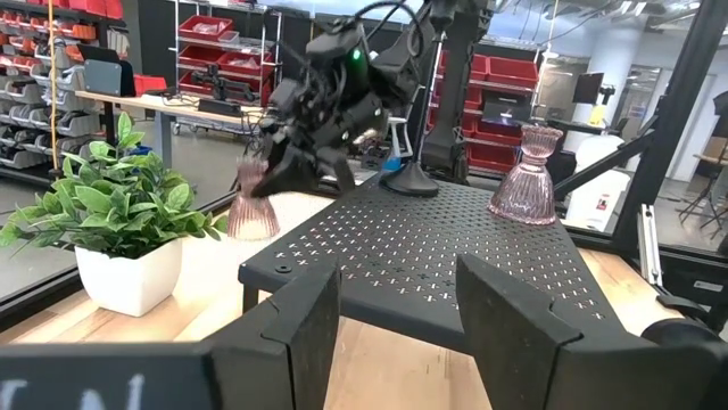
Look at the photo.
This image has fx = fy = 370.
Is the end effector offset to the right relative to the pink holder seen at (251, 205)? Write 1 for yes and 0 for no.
1

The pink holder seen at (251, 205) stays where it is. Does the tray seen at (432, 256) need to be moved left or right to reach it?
left

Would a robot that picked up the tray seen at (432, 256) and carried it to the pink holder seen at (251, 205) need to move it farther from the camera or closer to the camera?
farther

